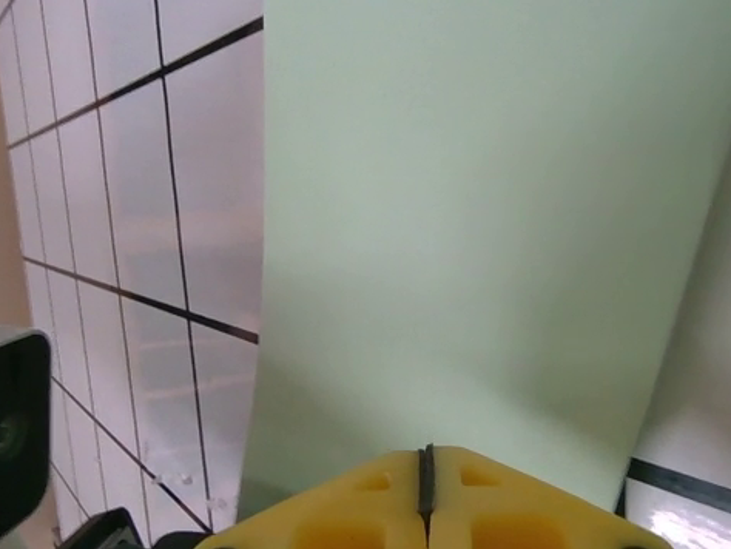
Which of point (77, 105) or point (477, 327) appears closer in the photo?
point (477, 327)

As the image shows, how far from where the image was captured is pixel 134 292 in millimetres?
321

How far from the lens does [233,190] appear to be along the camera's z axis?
212mm

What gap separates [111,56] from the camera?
300 millimetres

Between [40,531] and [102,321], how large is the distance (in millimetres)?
401

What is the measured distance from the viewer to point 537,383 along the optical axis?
0.120 meters

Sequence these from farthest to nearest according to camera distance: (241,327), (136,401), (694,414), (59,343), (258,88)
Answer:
(59,343), (136,401), (241,327), (258,88), (694,414)

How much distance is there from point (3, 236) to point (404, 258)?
572 mm

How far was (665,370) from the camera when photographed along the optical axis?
95mm

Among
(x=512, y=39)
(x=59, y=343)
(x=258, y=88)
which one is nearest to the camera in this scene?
(x=512, y=39)

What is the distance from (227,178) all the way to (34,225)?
1.255 ft

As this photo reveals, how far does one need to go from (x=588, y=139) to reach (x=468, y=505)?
0.066 metres

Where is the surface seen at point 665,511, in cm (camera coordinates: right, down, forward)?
(5.0, 4.0, 9.9)

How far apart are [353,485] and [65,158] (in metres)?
0.388

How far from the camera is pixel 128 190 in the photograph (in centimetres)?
30.7

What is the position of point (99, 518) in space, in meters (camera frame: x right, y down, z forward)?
(-0.077, 0.071, 0.184)

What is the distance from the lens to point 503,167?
0.120 meters

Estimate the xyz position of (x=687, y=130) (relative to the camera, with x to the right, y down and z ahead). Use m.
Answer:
(0.049, -0.022, 0.088)

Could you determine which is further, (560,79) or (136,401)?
(136,401)

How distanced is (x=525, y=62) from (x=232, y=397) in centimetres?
17.3

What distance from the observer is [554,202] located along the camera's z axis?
11.2cm

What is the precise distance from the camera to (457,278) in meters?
0.134
